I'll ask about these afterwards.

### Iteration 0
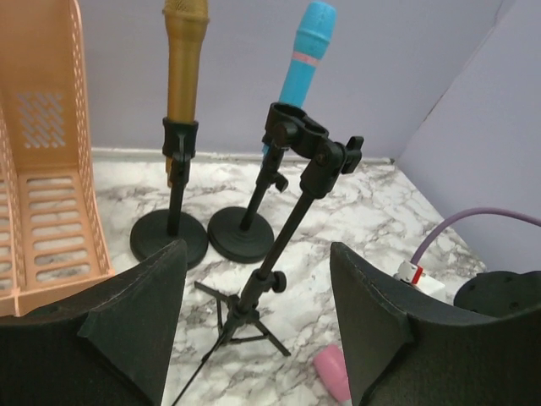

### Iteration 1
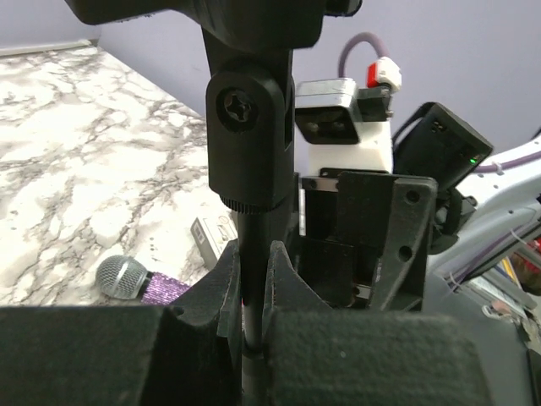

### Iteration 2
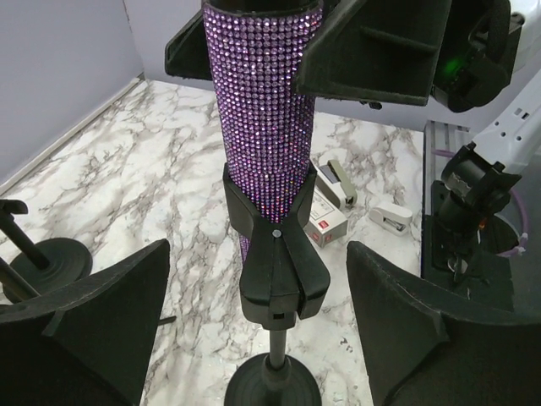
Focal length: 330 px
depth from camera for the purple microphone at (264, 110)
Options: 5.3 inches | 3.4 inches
5.3 inches
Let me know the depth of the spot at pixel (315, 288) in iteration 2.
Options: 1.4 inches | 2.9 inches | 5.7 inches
5.7 inches
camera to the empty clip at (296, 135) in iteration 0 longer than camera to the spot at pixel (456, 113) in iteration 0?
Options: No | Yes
No
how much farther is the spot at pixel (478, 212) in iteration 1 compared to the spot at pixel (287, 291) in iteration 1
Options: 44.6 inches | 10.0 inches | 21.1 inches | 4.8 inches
10.0 inches
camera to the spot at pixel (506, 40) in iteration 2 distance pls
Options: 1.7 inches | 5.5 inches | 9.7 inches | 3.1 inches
9.7 inches
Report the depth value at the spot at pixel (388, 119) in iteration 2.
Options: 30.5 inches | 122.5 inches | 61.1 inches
30.5 inches
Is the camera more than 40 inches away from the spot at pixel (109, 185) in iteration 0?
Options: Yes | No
No
